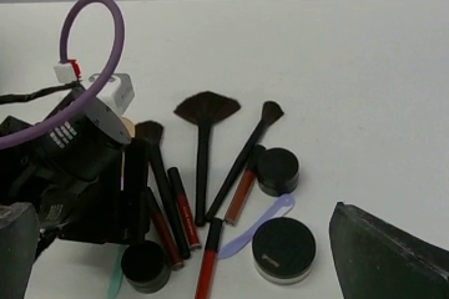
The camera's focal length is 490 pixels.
### If the black cap @ 282,246 had to go to where the makeup @ 216,227 is, what would the move be in the camera's left/right, up/down and forward/back directions?
[A] 6.1 centimetres to the left, 1.1 centimetres up and 4.3 centimetres forward [B] 6.1 centimetres to the right, 1.1 centimetres up and 4.3 centimetres forward
[A] 6.1 centimetres to the left, 1.1 centimetres up and 4.3 centimetres forward

### Is the width of the black cap @ 282,246 under 9 centimetres?
[A] Yes [B] No
[A] Yes

